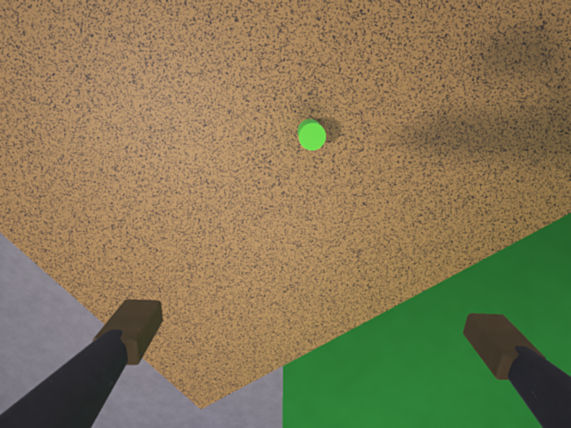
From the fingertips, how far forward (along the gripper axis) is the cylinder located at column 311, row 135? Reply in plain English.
The gripper's remaining advance to be level with the cylinder located at column 311, row 135 is 25.0 centimeters.
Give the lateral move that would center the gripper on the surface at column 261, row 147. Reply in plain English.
For the fingers to line up with the surface at column 261, row 147, the hand should shift 3.8 centimeters left.
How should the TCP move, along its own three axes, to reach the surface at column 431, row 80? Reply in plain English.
From the current fingertip position, the surface at column 431, row 80 is reached by moving 14.4 centimeters right, 7.6 centimeters up and 29.4 centimeters forward.
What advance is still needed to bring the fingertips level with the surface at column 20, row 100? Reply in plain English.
Only counting the approach direction, the surface at column 20, row 100 is forward of the fingertip plane by 29.2 centimeters.
